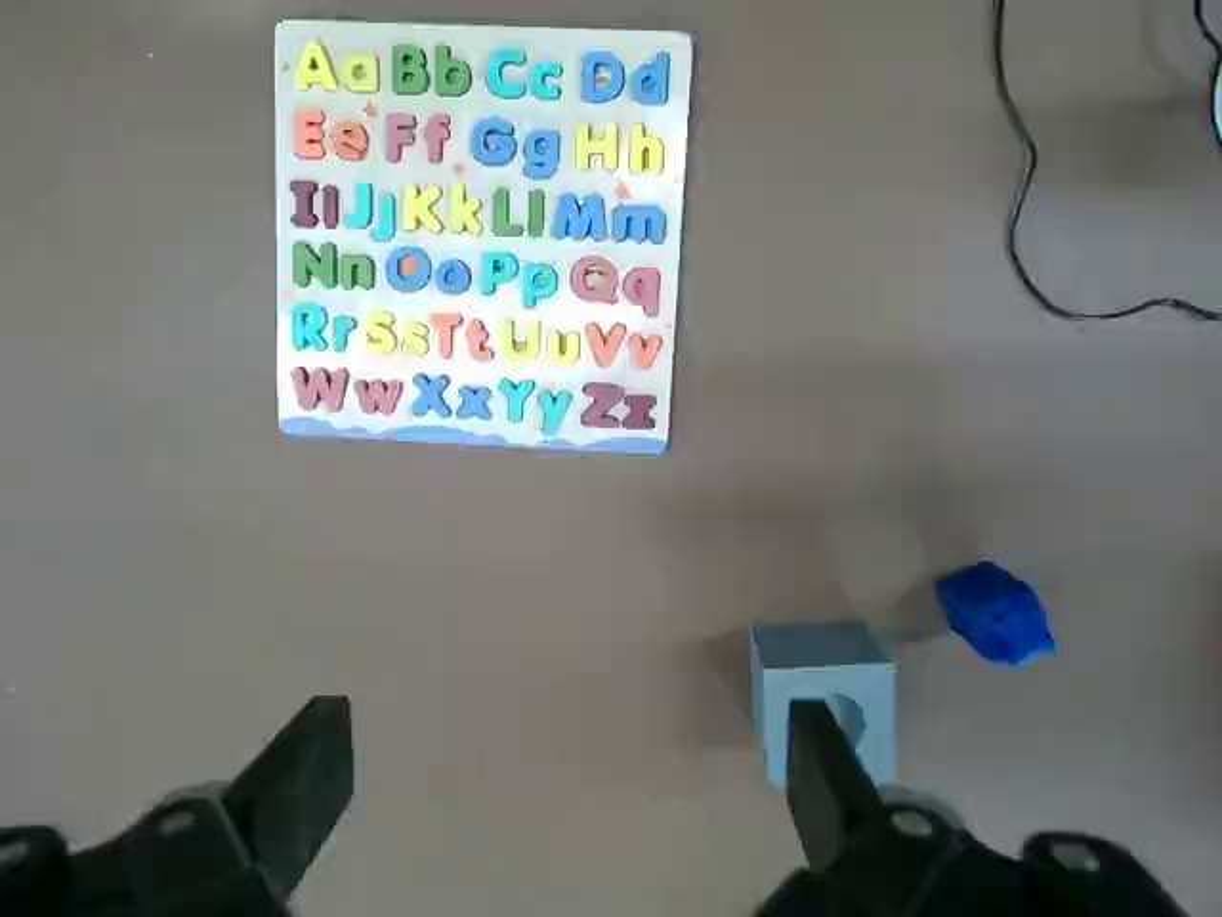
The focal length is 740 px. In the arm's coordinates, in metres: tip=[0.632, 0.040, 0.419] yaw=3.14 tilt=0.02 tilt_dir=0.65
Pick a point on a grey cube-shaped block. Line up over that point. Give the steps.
Grey cube-shaped block: pixel (833, 663)
Where the gripper would land: (621, 459)
Gap right in the picture ≈ 0.148 m
Gap up in the picture ≈ -0.135 m
Picture right, in the arm's axes = (cos(yaw), sin(yaw)) = (cos(3.14), sin(3.14)) = (-1.000, 0.002)
Picture up, in the arm's axes = (-sin(yaw), cos(yaw)) = (-0.002, -1.000)
Move = gap right × picture right + gap up × picture up = 0.148 × (-1.000, 0.002) + (-0.135) × (-0.002, -1.000) = (-0.148, 0.135) m
Target = tip + move = (0.632, 0.040) + (-0.148, 0.135) = (0.484, 0.175) m
Distance to move = √((-0.148)² + 0.135²) = 0.200 m
Lined up already (within 0.02 m)? 0.200 ≥ 0.02, so no
